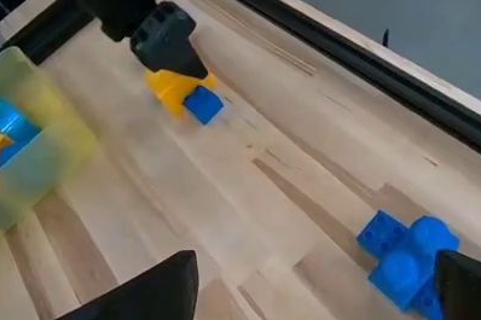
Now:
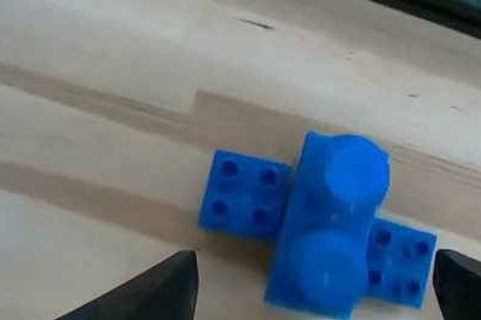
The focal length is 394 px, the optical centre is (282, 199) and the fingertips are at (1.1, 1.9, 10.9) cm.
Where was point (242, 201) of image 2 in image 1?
[380, 236]
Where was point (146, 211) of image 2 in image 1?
[335, 226]
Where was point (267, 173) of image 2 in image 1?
[397, 228]
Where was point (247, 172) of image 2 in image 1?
[388, 224]
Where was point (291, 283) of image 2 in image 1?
[381, 268]
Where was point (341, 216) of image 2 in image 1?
[417, 252]
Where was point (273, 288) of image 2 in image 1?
[372, 274]
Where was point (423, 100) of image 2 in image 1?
out of view
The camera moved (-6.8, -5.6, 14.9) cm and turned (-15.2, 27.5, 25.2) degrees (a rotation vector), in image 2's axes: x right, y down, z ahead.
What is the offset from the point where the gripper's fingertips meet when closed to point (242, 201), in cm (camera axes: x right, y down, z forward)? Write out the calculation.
Match in image 1: (380, 236)
Lens distortion: small
With the camera's turn undone = (380, 236) rotated by (15.2, -27.5, -25.2) degrees = (175, 128)
Parallax in y = 128 - 201 = -73 px
Pixels from centre = 128 - 199 = -71 px
Depth = (focal length * move down - pixels from centre * move ahead) / parallax = (394 * (-5.6) - (-71) * 14.9) / (-73) = (-2206.4 - (-1057.9)) / (-73) = -1148.5 / (-73) = 15.7 cm
Right of the camera = (x - centre x) * depth / focal length = (242 - 282) * 15.7 / 394 = -1.6 cm
Down from the camera = (y - centre y) * depth / focal length = (201 - 199) * 15.7 / 394 = 0.1 cm
Offset = (right, down, depth) - fingertips = (-1.6, 0.1, 15.7) - (1.1, 1.9, 10.9) = (-2.7, -1.8, 4.8) cm
Would closing now pinch that exact spot? no
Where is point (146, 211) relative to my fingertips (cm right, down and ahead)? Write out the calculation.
Match in image 1: (335, 226)
Lens distortion: small
With the camera's turn undone = (335, 226) rotated by (15.2, -27.5, -25.2) degrees = (127, 137)
Parallax in y = 137 - 211 = -74 px
Pixels from centre = 137 - 199 = -62 px
Depth = (focal length * move down - pixels from centre * move ahead) / parallax = (394 * (-5.6) - (-62) * 14.9) / (-74) = (-2206.4 - (-923.8)) / (-74) = -1282.6 / (-74) = 17.3 cm
Right of the camera = (x - centre x) * depth / focal length = (146 - 282) * 17.3 / 394 = -6.0 cm
Down from the camera = (y - centre y) * depth / focal length = (211 - 199) * 17.3 / 394 = 0.5 cm
Offset = (right, down, depth) - fingertips = (-6.0, 0.5, 17.3) - (1.1, 1.9, 10.9) = (-7.1, -1.4, 6.4) cm
Would closing now pinch that exact spot? no
